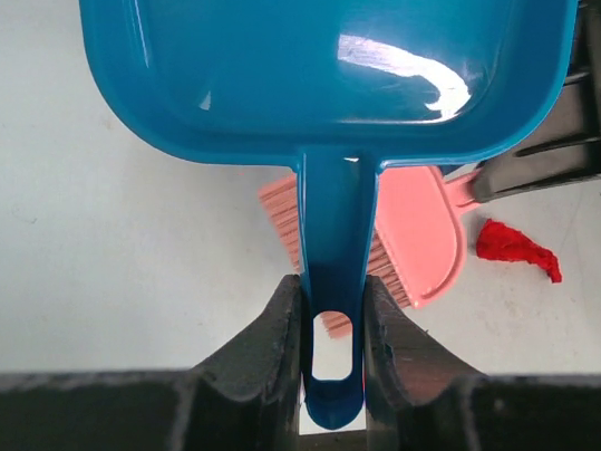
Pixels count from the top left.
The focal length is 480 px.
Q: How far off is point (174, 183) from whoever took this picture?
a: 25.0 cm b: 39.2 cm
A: b
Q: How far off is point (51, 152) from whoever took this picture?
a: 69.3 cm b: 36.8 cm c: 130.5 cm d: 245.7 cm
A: b
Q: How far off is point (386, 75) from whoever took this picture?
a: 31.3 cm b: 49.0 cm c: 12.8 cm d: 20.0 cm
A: c
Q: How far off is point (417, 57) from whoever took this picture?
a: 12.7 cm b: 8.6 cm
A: a
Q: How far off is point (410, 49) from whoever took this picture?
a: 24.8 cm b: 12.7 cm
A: b
